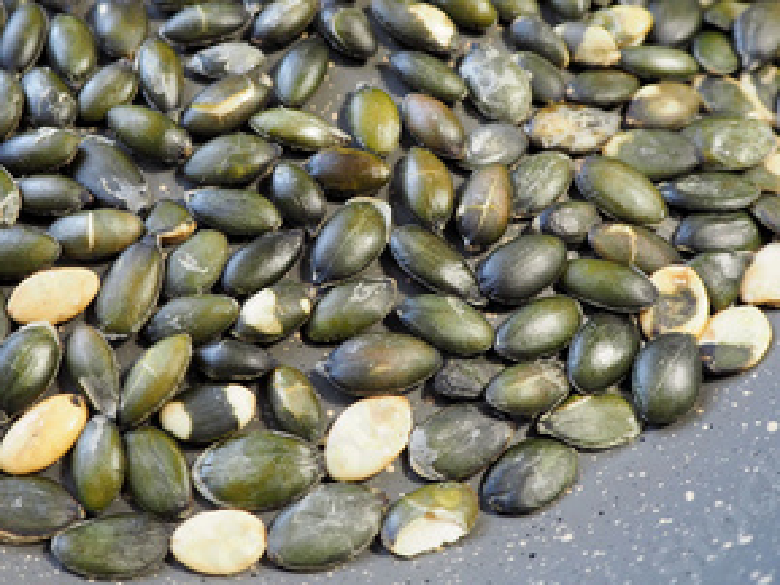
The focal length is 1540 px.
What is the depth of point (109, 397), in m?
0.169
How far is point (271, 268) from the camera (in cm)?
17.5
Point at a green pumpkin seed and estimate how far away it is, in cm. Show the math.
Pixel: (257, 470)
Opposite edges: (192, 478), (319, 465)
Size in pixels = √((319 - 192)² + (478 - 465)²) = 128 px
Real size ≈ 1.4 cm
Depth = focal length · real size / size in pixels = 1540 · 1.4 / 128 = 16.8 cm
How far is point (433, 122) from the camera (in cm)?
18.3
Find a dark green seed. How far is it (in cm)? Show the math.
Pixel: (530, 475)
Opposite edges: (484, 502), (573, 451)
Size in pixels = √((573 - 484)² + (502 - 451)²) = 103 px
Real size ≈ 1.1 cm
Depth = focal length · real size / size in pixels = 1540 · 1.1 / 103 = 16.4 cm
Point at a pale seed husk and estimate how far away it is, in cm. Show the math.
Pixel: (219, 543)
Opposite edges: (171, 545), (265, 537)
Size in pixels = √((265 - 171)² + (545 - 537)²) = 94 px
Real size ≈ 1.0 cm
Depth = focal length · real size / size in pixels = 1540 · 1.0 / 94 = 16.4 cm
